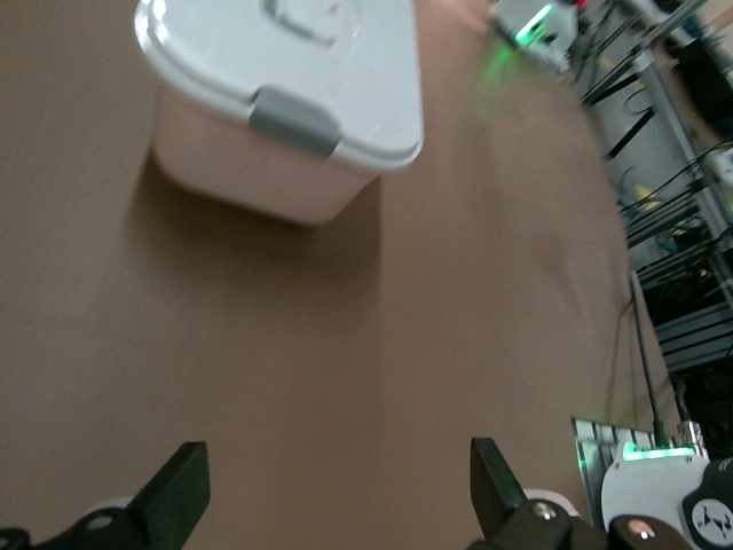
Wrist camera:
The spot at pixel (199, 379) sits 0.358 m from the camera.
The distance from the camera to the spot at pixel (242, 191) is 0.404 m.
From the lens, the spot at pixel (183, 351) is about 0.362 m away.
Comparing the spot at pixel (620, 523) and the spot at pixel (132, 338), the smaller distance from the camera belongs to the spot at pixel (620, 523).
